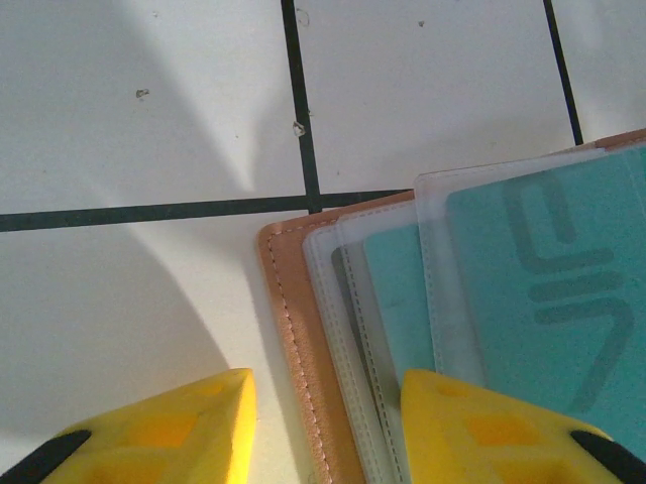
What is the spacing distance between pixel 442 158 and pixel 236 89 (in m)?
0.06

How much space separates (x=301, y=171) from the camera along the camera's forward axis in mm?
110

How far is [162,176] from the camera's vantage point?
99 millimetres

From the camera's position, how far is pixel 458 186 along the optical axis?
11.6 centimetres

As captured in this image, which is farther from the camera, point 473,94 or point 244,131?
point 473,94

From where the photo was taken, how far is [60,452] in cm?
5.8

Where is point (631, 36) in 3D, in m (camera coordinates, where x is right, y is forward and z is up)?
(0.121, 0.155, 0.081)

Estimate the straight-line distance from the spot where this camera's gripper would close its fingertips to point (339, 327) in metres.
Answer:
0.01

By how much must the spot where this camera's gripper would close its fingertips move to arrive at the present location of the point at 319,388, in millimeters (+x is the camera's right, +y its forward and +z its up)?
(-2, 5, -2)

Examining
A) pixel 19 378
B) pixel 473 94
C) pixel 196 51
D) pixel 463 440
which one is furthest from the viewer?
pixel 473 94

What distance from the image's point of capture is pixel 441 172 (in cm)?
12.1

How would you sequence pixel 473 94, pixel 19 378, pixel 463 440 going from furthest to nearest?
1. pixel 473 94
2. pixel 19 378
3. pixel 463 440

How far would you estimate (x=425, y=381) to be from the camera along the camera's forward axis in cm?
8.3

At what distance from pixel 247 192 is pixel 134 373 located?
0.168 feet

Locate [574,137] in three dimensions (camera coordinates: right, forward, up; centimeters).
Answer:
(8.9, 13.9, 3.8)

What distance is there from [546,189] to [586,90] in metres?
0.06

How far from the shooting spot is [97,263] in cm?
9.3

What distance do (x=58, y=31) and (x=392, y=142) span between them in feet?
0.30

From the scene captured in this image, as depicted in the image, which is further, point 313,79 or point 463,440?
point 313,79

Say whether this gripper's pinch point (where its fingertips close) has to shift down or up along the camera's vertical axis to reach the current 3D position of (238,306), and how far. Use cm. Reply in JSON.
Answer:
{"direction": "up", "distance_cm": 1.9}

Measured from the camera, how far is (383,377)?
9.9cm

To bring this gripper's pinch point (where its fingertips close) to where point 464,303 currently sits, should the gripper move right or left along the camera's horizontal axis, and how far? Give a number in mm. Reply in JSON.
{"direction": "right", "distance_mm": 38}

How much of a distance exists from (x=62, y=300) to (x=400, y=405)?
8.3 cm

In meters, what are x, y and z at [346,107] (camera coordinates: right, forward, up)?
(0.007, 0.116, 0.040)

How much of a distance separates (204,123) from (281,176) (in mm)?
24

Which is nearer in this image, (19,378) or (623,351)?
(19,378)

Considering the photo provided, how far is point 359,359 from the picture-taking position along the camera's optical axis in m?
0.10
